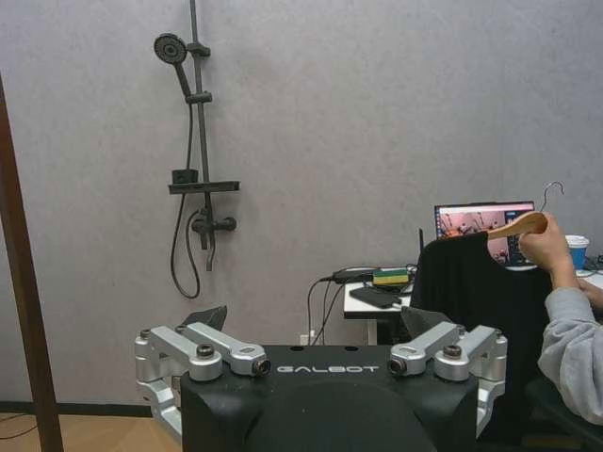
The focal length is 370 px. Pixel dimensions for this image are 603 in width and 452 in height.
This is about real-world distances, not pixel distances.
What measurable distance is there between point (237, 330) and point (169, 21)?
137.1 cm

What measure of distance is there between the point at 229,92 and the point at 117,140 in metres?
0.56

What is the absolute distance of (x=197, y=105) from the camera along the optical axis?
1.56 meters

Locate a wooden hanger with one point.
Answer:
[517, 227]

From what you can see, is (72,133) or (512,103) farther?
(72,133)

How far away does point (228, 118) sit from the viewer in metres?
1.56

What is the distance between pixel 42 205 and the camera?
5.711 feet

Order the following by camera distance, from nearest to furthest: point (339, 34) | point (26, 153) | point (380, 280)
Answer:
point (380, 280) < point (339, 34) < point (26, 153)

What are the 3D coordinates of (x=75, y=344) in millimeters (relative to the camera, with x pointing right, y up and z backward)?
(-1102, -577, -1819)

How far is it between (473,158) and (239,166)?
944 mm

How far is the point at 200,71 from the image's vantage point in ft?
4.93

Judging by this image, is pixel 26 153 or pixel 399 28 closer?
pixel 399 28

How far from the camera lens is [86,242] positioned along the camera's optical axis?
173.3cm

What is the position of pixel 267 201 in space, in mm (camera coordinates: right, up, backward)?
(-131, 112, -1583)

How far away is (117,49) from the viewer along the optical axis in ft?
5.20

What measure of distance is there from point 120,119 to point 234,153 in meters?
0.54

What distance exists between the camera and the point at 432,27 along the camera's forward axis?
1395 millimetres

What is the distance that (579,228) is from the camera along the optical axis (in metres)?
1.42
